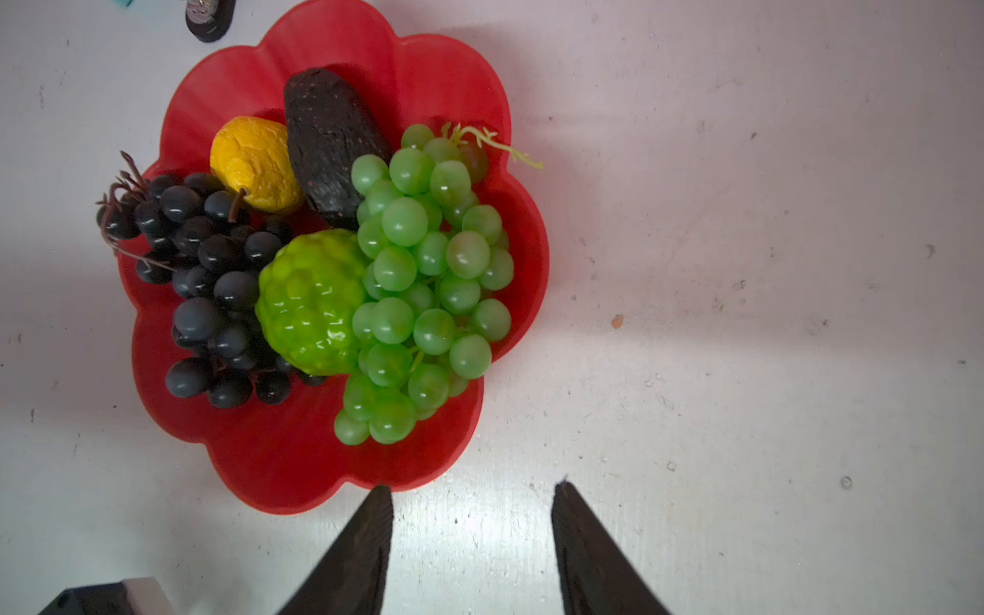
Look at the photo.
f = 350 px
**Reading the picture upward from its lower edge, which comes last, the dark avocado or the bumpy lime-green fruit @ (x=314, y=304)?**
the dark avocado

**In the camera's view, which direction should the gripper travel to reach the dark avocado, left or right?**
left

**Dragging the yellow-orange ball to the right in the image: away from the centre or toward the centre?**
toward the centre

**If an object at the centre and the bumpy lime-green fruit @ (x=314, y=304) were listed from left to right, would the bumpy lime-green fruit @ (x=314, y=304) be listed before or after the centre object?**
before

